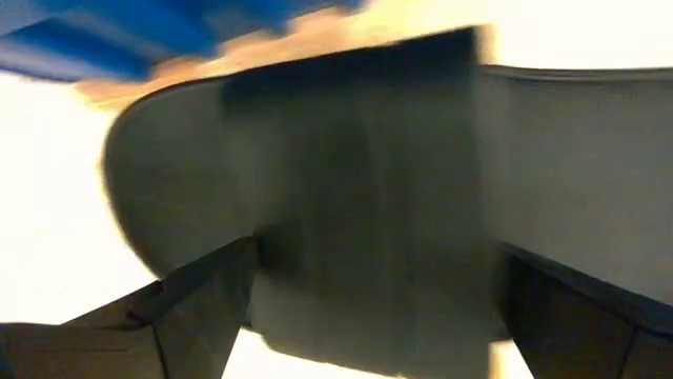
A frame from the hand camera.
Between the point at (36, 157) and the point at (550, 90), what's closest to the camera?
Answer:
The point at (550, 90).
Between the point at (597, 101) and the point at (155, 235), what's closest to the camera?
Answer:
The point at (597, 101).
Between the point at (72, 119) and the point at (507, 93), what's closest to the camera?
Answer:
The point at (507, 93).
how far apart the point at (72, 119) and the point at (597, 101)
In inches, please. Don't use digits.
Answer:
Nine inches.
If I'm looking through this camera, how far away is the point at (303, 220)? In inches, please. Don't use digits.
Answer:
Four inches.
